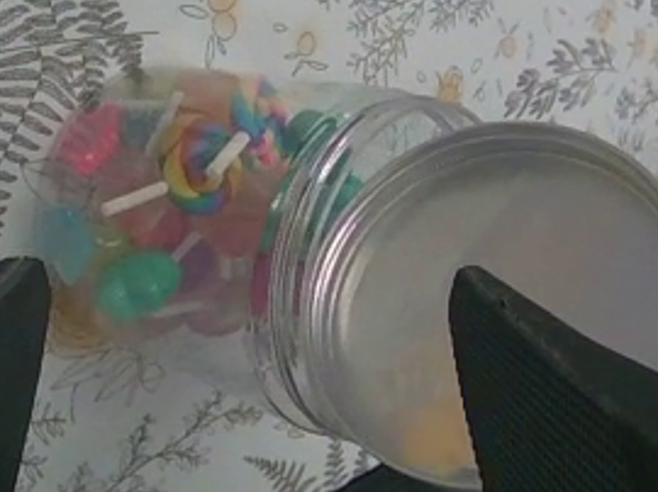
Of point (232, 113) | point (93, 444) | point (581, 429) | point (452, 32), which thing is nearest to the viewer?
point (581, 429)

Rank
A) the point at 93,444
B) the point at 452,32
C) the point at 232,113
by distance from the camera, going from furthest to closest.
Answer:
the point at 452,32
the point at 93,444
the point at 232,113

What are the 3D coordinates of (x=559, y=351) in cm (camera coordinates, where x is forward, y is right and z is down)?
(10.7, 2.5, 1.1)

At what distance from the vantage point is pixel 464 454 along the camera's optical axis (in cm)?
18.1

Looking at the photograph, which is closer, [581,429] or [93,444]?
[581,429]

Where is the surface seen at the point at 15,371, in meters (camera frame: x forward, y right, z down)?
(0.133, -0.044, 0.018)

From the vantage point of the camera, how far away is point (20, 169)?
0.252m

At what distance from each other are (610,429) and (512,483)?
0.032 m

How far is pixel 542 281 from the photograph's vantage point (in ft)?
0.625

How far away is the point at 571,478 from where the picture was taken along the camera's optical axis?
0.311 feet

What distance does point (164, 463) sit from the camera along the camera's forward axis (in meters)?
0.316

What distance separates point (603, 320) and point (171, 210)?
0.324 feet

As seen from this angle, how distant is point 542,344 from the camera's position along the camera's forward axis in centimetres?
10.8

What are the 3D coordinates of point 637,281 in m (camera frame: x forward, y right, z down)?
(0.200, 0.062, 0.007)

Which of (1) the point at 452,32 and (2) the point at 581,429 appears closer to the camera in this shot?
(2) the point at 581,429

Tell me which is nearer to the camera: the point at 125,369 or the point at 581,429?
the point at 581,429

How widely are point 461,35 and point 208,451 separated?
0.640 feet

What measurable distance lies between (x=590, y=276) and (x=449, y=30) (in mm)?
215

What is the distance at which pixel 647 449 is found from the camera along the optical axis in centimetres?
8.1

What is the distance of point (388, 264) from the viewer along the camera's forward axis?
167 mm

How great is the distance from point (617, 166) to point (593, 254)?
0.059 feet

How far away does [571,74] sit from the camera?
472 mm
